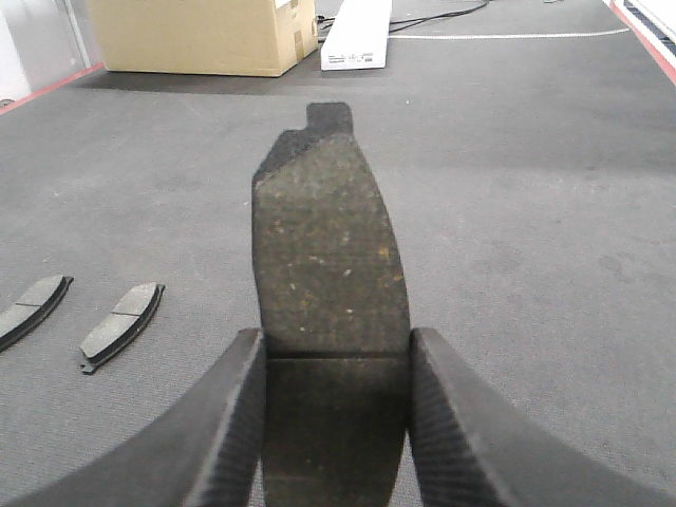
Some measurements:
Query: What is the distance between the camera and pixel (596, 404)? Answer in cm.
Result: 38.6
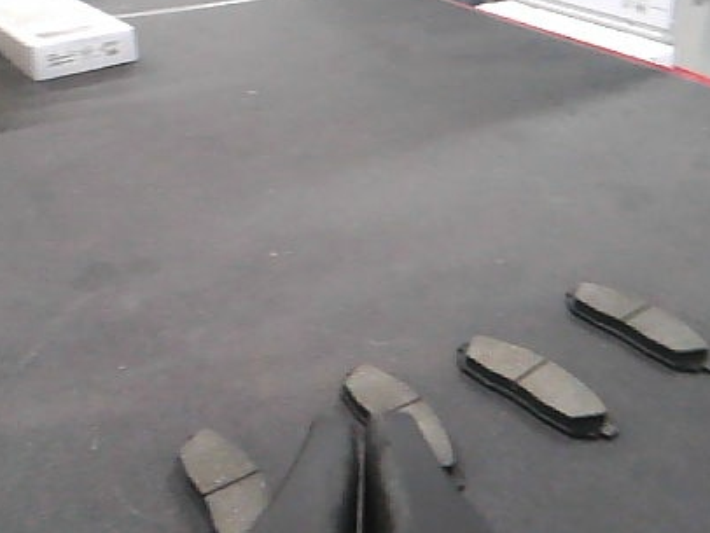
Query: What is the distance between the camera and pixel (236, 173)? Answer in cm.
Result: 84.1
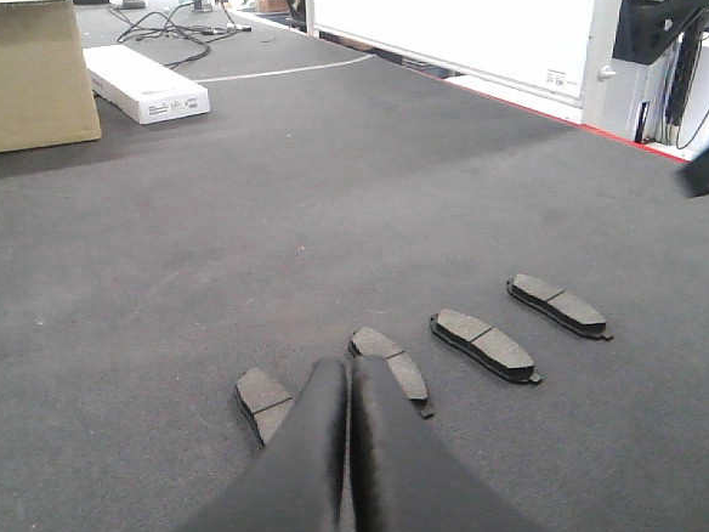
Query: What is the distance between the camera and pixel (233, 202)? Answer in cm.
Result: 81.3
